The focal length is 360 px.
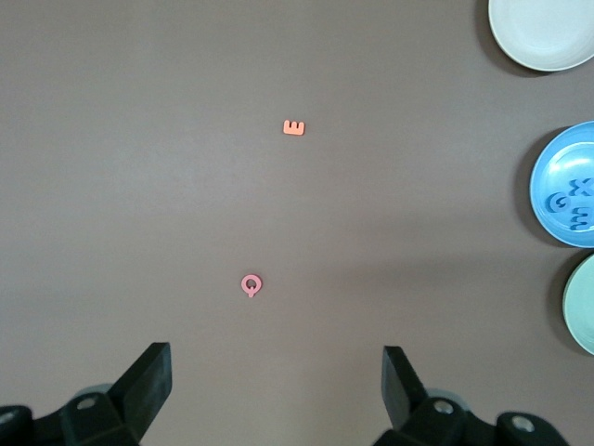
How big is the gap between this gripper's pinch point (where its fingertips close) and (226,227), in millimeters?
455

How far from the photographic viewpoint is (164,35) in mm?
570

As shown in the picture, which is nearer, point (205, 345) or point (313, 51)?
point (313, 51)

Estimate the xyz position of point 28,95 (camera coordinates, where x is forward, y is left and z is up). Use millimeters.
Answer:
(583, 444, 215)

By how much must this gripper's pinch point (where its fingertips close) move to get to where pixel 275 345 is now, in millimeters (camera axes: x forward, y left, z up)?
(456, 32, -142)

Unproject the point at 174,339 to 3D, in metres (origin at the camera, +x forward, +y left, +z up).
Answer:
(0.623, 0.219, -0.196)

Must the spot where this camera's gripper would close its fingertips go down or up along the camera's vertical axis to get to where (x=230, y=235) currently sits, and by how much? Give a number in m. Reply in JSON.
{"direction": "up", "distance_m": 0.048}

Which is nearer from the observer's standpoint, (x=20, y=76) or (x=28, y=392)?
(x=20, y=76)

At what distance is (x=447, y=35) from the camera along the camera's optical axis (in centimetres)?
56.3

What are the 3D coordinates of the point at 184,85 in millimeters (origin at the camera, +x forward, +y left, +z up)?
(577, 187, 229)

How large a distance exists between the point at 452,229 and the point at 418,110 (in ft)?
0.667

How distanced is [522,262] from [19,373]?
2.931 feet

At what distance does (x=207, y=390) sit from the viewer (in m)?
0.632

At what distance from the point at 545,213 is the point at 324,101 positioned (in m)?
0.400

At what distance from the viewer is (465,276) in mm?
602

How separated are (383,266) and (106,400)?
530 millimetres

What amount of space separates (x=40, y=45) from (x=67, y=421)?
68.4 cm

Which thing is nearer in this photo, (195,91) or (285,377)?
(195,91)

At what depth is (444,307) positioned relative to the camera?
1.996ft

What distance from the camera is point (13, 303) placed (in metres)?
0.621

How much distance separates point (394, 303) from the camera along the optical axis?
60.9cm

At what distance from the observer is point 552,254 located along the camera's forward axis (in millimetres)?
596

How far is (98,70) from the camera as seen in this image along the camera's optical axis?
1.895ft

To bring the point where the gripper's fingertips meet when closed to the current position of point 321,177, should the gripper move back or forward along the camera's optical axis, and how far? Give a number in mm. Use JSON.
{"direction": "forward", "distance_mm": 425}

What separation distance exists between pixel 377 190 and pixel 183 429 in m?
0.544
